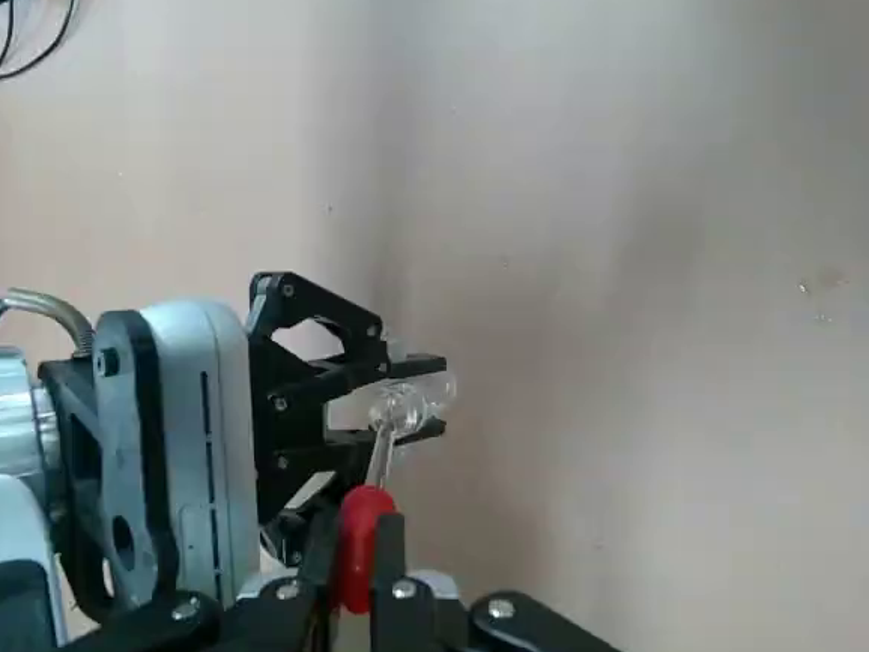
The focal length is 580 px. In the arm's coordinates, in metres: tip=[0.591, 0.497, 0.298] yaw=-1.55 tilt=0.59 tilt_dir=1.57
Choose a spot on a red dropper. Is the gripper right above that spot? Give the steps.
Red dropper: pixel (360, 543)
Where the gripper would land: (618, 380)
Offset right in the image ≈ 0.008 m, ignoring height (the point only appears left of the landing spot because of the viewpoint)
Offset up in the image ≈ 0.007 m, ignoring height (the point only appears below the landing spot because of the viewpoint)
Image right, in the arm's axes = (cos(yaw), sin(yaw)) = (cos(-1.55), sin(-1.55)) = (0.021, -1.000)
Image up, in the arm's axes = (-sin(yaw), cos(yaw)) = (1.000, 0.021)
Move = offset right · image right + offset up · image up = 0.008 · (0.021, -1.000) + 0.007 · (1.000, 0.021) = (0.007, -0.008) m
Target = tip + move = (0.591, 0.497) + (0.007, -0.008) = (0.598, 0.489) m
Length of the move = √(0.007² + (-0.008)²) = 0.011 m
Lined up (within 0.02 m)? 0.011 < 0.02, so yes
